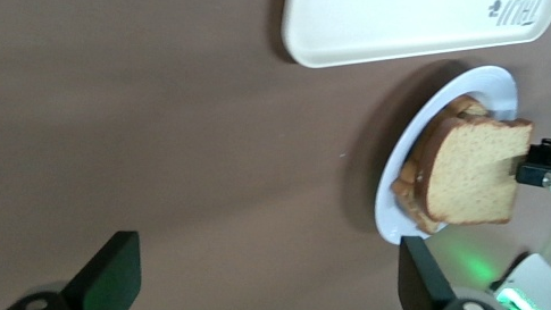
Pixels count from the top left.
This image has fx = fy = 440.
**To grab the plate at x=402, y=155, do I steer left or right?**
right

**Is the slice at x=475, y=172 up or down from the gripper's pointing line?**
down

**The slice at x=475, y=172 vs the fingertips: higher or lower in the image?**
higher

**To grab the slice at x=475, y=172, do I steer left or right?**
right

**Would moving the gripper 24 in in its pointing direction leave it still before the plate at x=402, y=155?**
no

